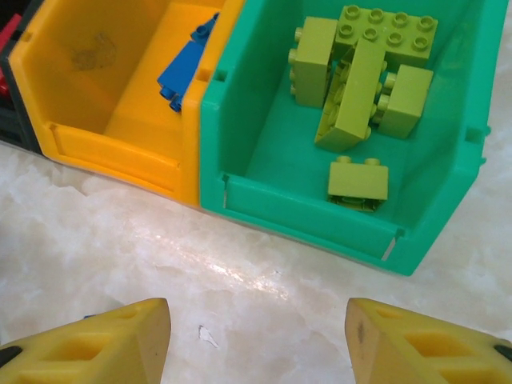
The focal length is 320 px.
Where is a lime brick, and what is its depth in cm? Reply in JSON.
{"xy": [310, 59], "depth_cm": 17.9}
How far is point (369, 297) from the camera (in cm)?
18.6
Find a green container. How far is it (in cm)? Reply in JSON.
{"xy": [266, 172], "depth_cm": 21.4}
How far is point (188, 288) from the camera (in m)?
0.205
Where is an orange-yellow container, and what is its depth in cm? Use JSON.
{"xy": [88, 60], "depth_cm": 21.3}
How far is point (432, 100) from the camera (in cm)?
17.4
